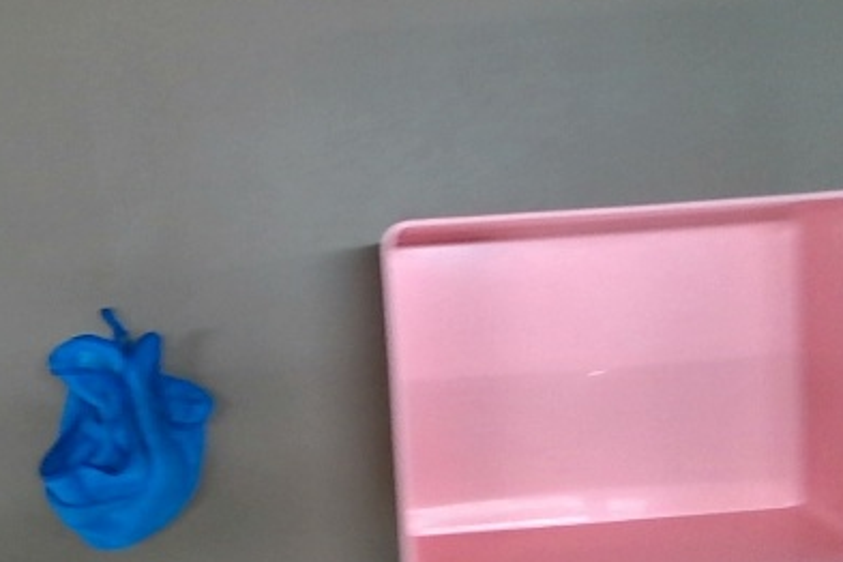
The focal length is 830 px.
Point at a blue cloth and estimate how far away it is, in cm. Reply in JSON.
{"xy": [123, 462], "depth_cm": 57.6}
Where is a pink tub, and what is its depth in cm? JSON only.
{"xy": [648, 393], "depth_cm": 60.3}
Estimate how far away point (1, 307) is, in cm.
60.0
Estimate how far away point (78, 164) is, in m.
0.590
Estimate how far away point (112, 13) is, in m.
0.580
